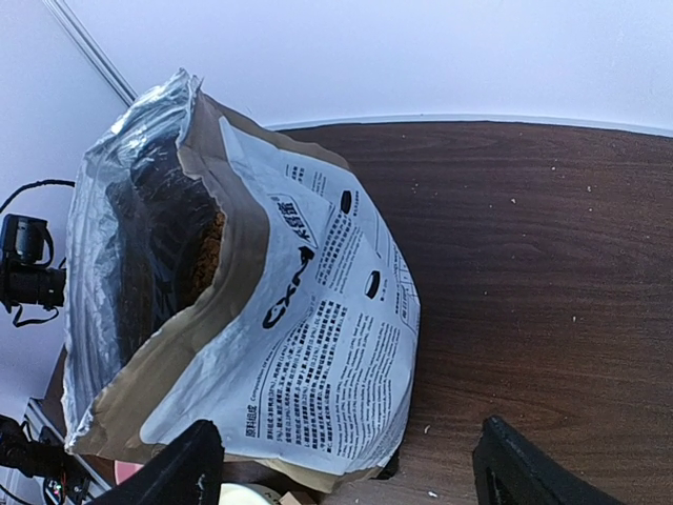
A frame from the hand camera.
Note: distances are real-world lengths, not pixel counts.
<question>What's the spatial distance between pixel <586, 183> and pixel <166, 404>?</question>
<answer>51.0 centimetres.</answer>
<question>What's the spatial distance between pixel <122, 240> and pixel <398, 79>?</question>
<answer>50.0 centimetres.</answer>
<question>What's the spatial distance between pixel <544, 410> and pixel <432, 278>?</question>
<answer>19.7 centimetres.</answer>
